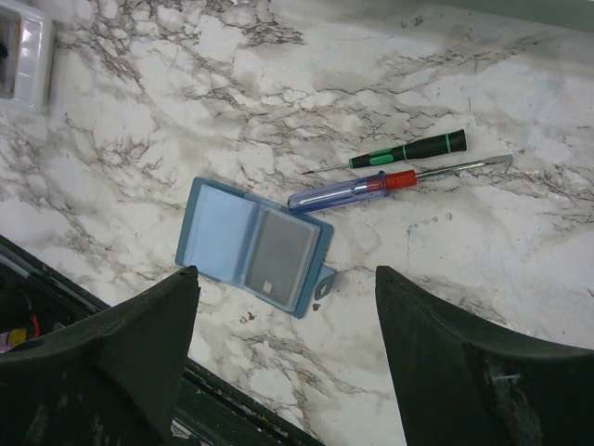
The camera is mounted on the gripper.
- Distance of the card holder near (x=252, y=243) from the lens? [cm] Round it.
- 38 centimeters.
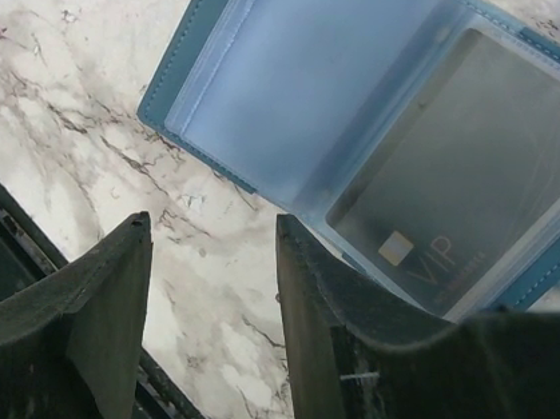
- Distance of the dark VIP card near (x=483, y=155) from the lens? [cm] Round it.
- 17 centimeters.
